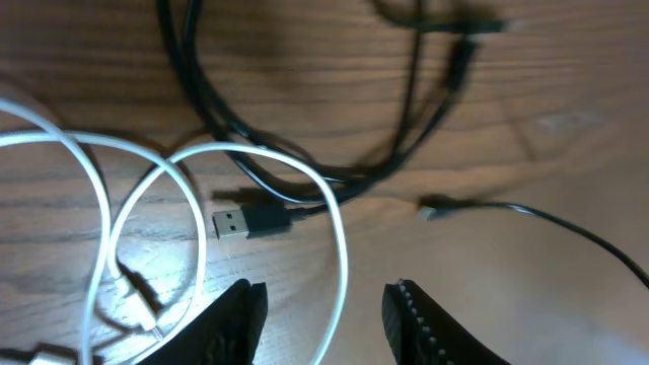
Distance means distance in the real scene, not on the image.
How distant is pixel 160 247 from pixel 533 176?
26.1 cm

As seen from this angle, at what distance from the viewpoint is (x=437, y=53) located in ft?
0.613

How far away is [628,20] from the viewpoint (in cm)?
26.4

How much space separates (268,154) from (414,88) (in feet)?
0.302

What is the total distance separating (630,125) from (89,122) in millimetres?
414

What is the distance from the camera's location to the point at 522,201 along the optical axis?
0.835 ft

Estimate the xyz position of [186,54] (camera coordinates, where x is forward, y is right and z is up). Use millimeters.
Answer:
(131, -56, 52)

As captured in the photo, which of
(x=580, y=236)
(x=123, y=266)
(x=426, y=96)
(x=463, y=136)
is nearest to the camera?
(x=123, y=266)

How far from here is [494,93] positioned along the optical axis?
215 mm

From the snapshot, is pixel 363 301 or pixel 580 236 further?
pixel 580 236

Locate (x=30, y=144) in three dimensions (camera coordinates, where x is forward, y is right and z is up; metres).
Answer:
(0.116, -0.105, 0.014)

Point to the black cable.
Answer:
[259, 222]

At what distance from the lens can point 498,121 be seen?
22.2 cm

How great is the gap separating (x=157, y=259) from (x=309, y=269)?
76 mm

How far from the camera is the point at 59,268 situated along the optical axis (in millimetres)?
128

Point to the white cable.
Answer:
(342,254)

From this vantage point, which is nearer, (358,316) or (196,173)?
(196,173)

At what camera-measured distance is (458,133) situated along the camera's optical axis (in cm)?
20.8

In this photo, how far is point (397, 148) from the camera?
7.43 inches
